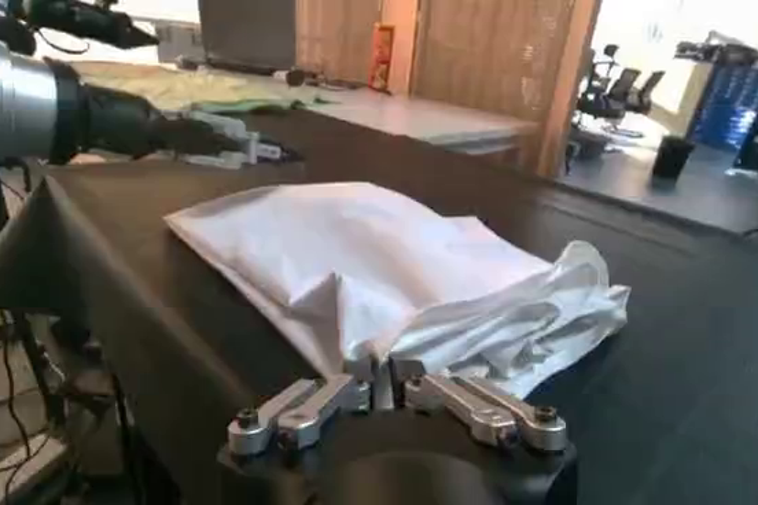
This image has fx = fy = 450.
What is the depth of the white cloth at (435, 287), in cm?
31.4
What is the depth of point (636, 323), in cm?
32.6
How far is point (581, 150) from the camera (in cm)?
508.4
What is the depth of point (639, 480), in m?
0.203
